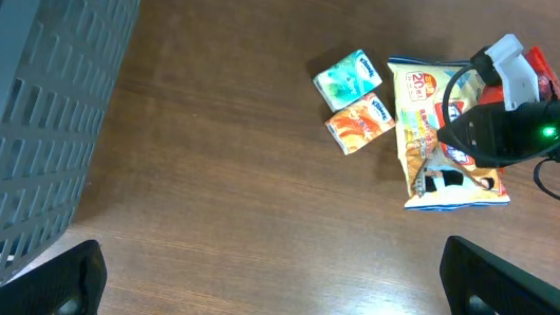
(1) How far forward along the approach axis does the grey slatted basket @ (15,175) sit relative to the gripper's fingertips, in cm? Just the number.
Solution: 11.9
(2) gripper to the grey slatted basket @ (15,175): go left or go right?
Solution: left
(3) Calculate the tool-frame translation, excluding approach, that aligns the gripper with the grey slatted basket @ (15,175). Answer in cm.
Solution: 17.2 left; 5.1 down
